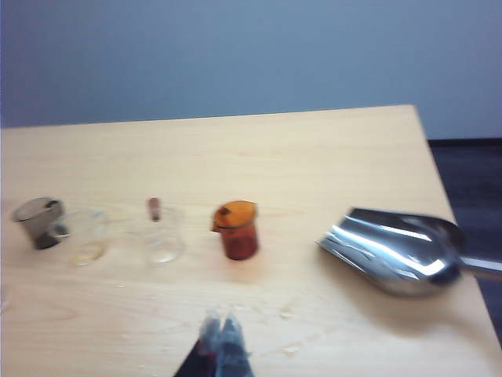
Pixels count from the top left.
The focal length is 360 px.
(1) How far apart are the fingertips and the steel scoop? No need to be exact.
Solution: 36 cm
